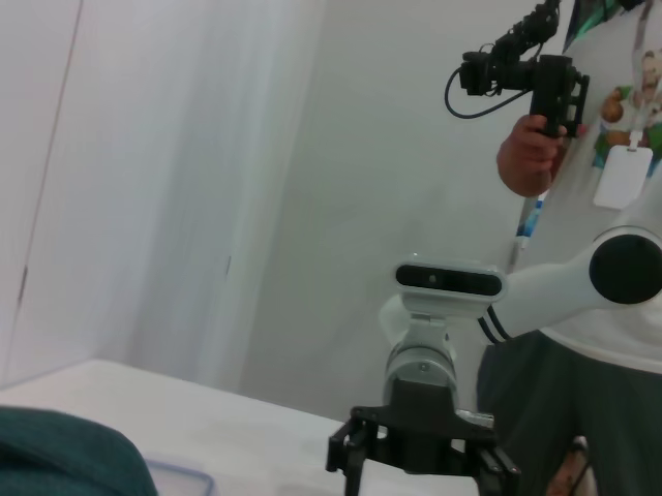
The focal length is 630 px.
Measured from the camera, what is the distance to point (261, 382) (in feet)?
6.067

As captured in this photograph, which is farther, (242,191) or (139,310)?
(242,191)

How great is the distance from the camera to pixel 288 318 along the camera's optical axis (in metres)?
1.838

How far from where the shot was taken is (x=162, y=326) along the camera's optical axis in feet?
3.792

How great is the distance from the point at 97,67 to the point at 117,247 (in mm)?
267

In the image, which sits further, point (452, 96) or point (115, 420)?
point (452, 96)

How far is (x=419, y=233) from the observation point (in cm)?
182.3

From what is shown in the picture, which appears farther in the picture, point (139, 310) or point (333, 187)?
point (333, 187)

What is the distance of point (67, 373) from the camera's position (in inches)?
33.59

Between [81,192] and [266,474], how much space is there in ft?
1.330

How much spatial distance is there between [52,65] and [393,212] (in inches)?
49.46

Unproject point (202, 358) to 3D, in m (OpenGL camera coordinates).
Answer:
(-0.278, -0.244, -1.435)

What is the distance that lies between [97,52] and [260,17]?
0.586 meters

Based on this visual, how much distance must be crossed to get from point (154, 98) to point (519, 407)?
0.766 m

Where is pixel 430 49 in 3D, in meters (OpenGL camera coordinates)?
(0.303, 0.577, -1.808)

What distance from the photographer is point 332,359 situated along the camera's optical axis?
183.6 cm

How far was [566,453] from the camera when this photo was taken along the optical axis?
106.1cm

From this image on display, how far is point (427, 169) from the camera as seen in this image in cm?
181.7

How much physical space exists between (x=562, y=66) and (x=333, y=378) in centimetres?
123.2

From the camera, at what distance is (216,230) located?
1.319 m

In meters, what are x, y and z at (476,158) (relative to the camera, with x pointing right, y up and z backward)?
(0.434, 0.265, -1.809)

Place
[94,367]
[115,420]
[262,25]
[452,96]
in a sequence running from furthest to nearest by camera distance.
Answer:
1. [452,96]
2. [262,25]
3. [94,367]
4. [115,420]

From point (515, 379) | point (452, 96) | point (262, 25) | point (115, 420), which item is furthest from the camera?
point (452, 96)
